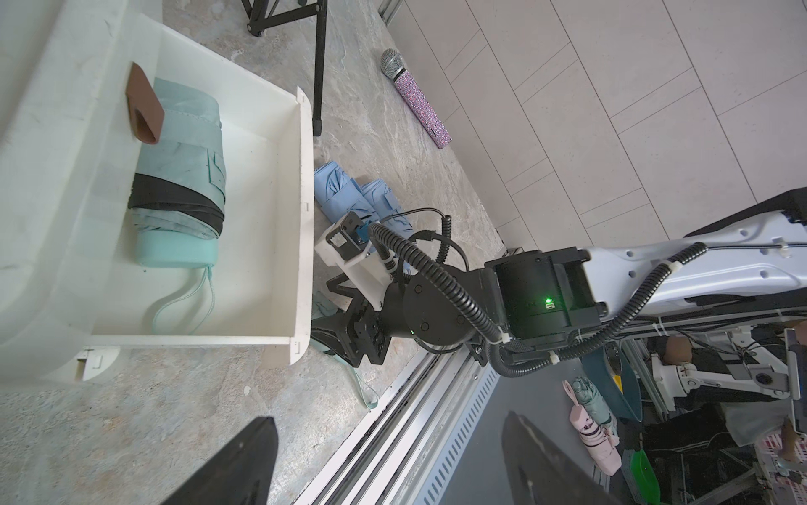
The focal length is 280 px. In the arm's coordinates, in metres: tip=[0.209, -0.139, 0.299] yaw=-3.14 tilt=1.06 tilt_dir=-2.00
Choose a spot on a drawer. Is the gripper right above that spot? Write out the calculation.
Drawer: at (301, 174)
Where the gripper would land: (233, 415)
Error right in the picture ≈ -0.009 m, after correcting for the viewing angle (in raw pixels, the point is right of the landing spot)
Error up in the picture ≈ 0.202 m
Picture right, in the arm's axes = (cos(yaw), sin(yaw)) = (cos(-3.14), sin(-3.14)) = (-1.000, -0.002)
Picture up, in the arm's axes = (-sin(yaw), cos(yaw)) = (0.002, -1.000)
Move = error right · picture right + error up · picture up = -0.009 · (-1.000, -0.002) + 0.202 · (0.002, -1.000) = (0.009, -0.202) m
New position = tip + move = (0.209, -0.139) + (0.009, -0.202) = (0.218, -0.341) m
Length of the move = √(0.009² + (-0.202)²) = 0.202 m
Lined up (within 0.02 m)? 0.202 ≥ 0.02, so no
